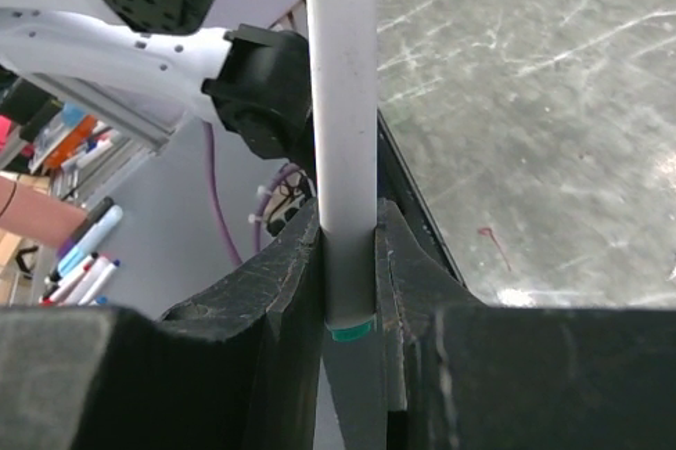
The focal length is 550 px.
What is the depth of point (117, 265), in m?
0.66
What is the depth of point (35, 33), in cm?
40.2
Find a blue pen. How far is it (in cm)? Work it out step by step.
Position in the image: (97, 234)
Endpoints: (59, 274), (121, 209)
Size in pixels = √((121 - 59)² + (274 - 209)²) = 90 px
Actual size ≈ 11.8 cm
Depth = focal length · actual size / size in pixels = 550 · 11.8 / 90 = 72.1 cm
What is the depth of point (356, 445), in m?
0.36
